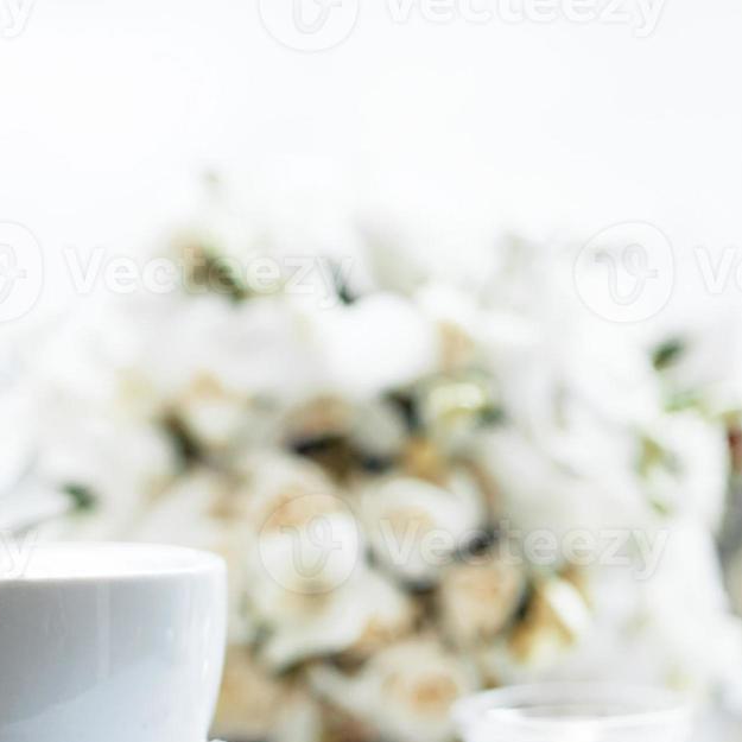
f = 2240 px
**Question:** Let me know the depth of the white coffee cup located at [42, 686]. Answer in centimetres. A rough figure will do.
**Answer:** 62

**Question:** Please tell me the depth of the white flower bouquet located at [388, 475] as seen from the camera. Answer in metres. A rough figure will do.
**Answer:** 0.82

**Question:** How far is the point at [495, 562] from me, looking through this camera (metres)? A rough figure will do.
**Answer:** 0.81

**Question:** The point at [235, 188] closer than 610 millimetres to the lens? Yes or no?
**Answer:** No

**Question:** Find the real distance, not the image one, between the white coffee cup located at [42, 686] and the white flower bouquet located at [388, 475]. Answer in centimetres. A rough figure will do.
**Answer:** 25

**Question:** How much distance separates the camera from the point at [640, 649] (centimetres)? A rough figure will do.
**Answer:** 85

